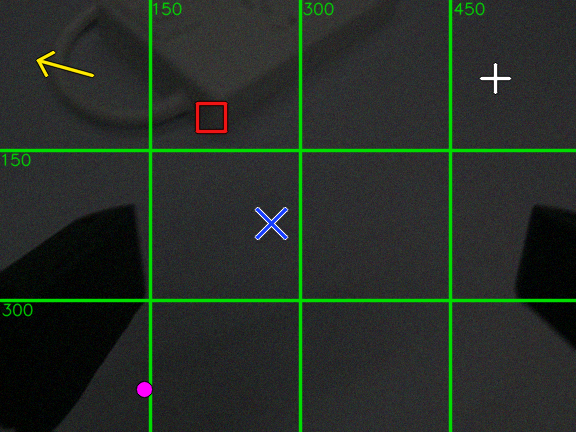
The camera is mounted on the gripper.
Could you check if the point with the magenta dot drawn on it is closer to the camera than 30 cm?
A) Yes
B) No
A) Yes
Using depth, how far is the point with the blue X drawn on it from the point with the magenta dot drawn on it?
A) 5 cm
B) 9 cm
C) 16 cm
B) 9 cm
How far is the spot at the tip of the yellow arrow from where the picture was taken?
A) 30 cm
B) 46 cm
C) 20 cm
C) 20 cm
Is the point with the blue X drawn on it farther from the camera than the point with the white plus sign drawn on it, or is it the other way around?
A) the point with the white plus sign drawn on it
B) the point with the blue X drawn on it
A) the point with the white plus sign drawn on it
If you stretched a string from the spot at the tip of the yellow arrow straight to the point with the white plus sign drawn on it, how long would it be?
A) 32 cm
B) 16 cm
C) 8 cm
A) 32 cm
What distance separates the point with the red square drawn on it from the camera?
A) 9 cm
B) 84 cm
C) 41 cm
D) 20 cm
D) 20 cm
